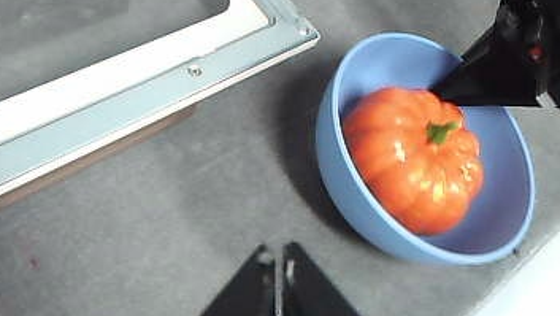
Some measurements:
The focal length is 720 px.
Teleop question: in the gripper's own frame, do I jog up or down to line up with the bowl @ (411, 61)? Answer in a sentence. Move the gripper down.
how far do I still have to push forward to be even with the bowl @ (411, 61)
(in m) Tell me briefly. The bowl: 0.323 m.
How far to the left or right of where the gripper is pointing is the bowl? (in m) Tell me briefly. Roughly 0.081 m right for the bowl.
